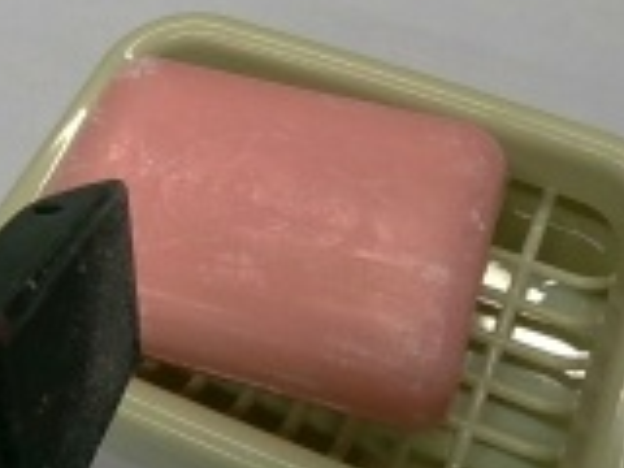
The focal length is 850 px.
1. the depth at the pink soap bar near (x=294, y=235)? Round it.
Roughly 14 centimetres.
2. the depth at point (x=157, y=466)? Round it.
Roughly 16 centimetres.
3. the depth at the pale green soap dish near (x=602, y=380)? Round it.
Roughly 14 centimetres.
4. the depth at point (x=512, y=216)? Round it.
Roughly 17 centimetres.
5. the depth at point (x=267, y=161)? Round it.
Roughly 15 centimetres.
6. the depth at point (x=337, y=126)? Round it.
Roughly 15 centimetres.
